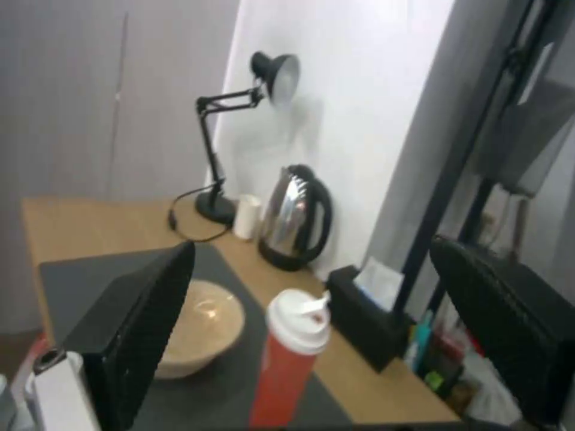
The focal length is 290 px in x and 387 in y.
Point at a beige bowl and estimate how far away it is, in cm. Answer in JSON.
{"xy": [208, 325], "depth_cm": 56.6}
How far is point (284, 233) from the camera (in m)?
0.898
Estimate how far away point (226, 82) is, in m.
1.326
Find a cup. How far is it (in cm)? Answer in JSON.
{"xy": [246, 219], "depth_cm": 94.2}
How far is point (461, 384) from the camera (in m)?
1.698
